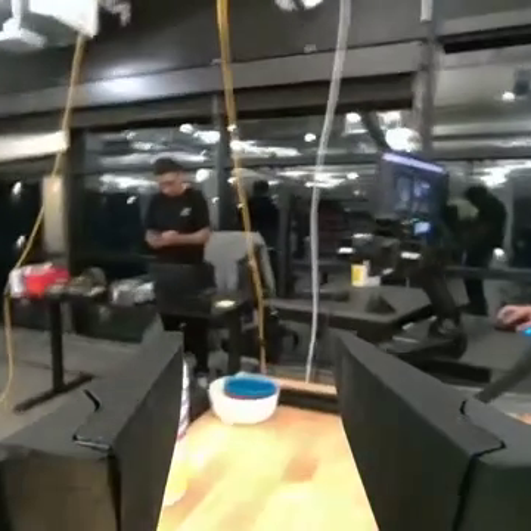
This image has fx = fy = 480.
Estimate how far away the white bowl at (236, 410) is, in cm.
103.9
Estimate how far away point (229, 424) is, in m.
1.037
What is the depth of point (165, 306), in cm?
254.7
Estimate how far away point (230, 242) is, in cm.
346.9
